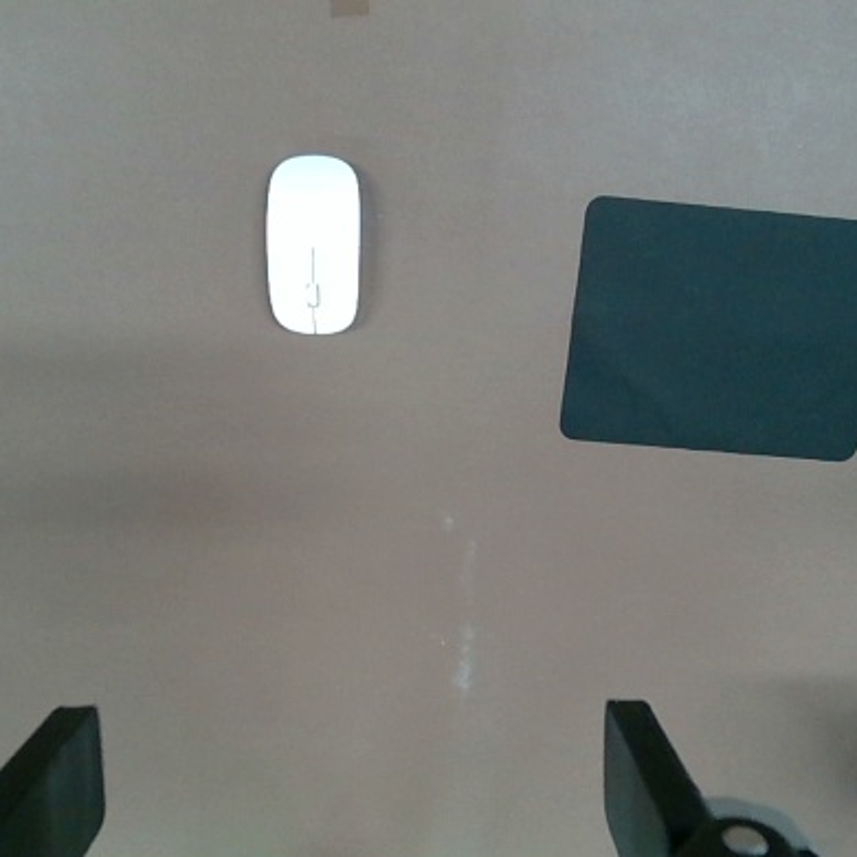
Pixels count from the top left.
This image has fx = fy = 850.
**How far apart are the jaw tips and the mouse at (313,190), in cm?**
41.9

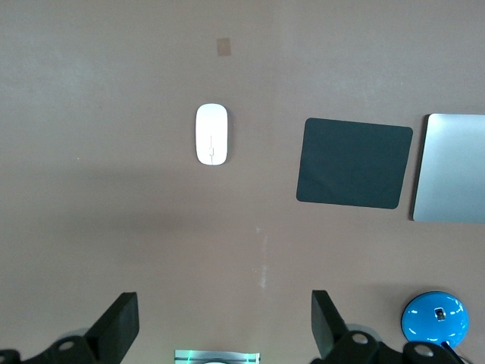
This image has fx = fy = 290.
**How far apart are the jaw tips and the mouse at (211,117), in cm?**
41.9

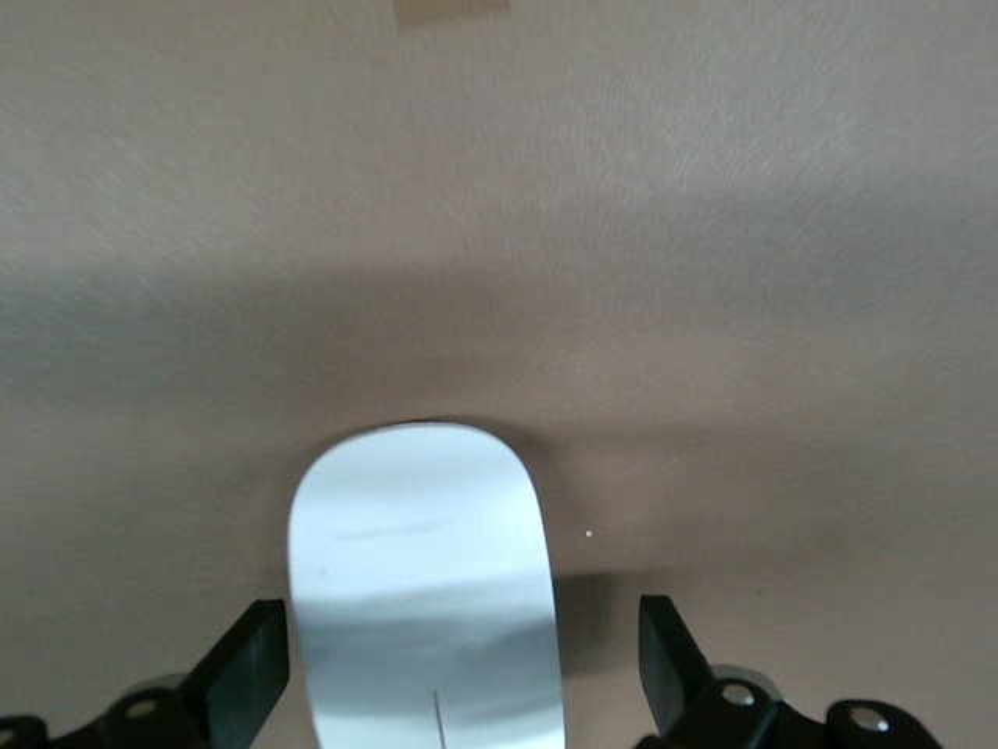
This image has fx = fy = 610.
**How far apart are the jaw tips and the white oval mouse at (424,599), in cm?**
3.1

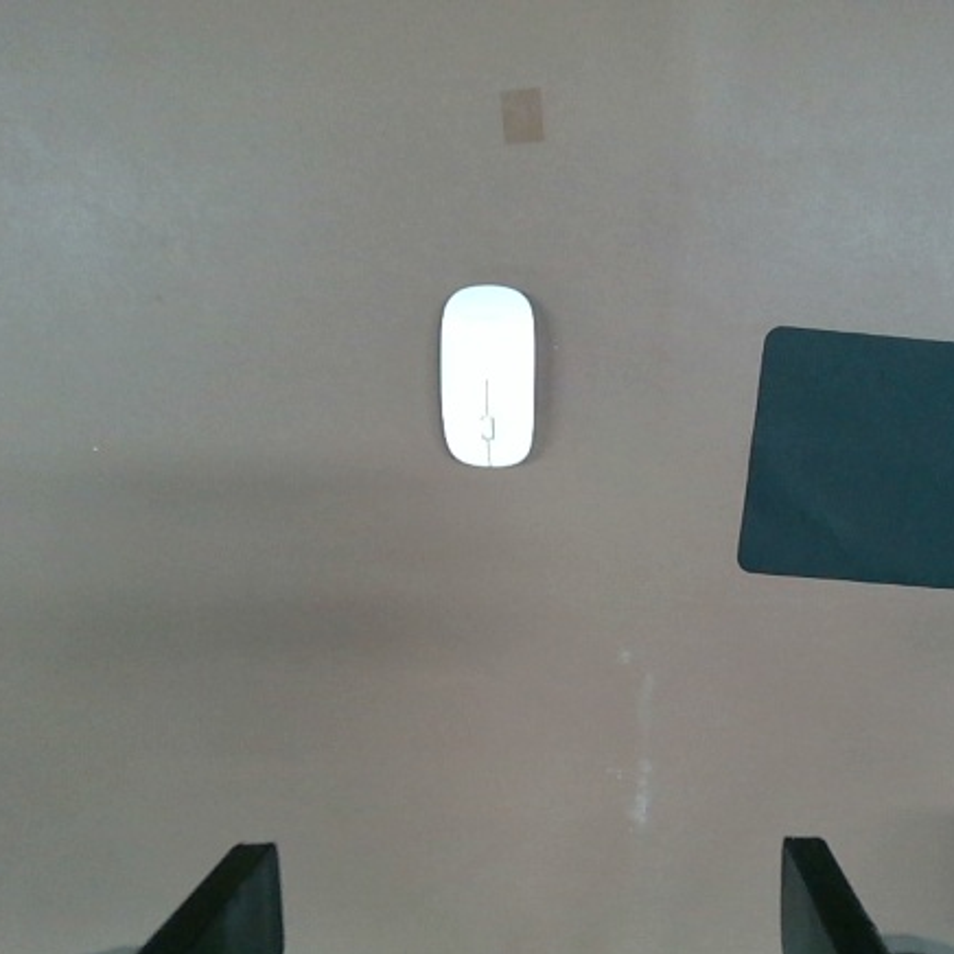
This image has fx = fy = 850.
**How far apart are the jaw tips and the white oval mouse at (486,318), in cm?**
41.2

